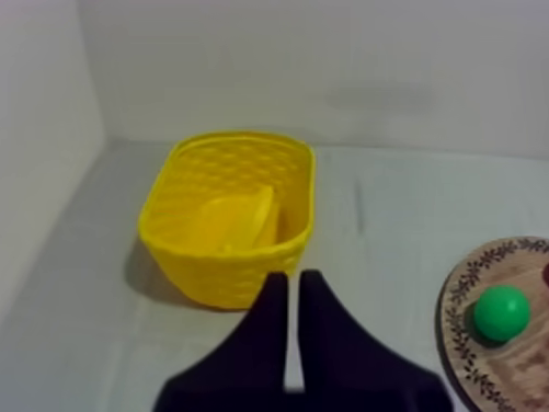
1. From where the camera is, is the point at (528, 331) the more distant one compared to the point at (194, 219)? Answer in JSON.
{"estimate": false}
2. Between the point at (465, 228) and the point at (528, 331), how far is it in millimeters? Answer in JSON.
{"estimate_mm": 195}
3. which is deeper the point at (354, 266) or the point at (470, 361)
Answer in JSON.
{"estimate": "point at (354, 266)"}
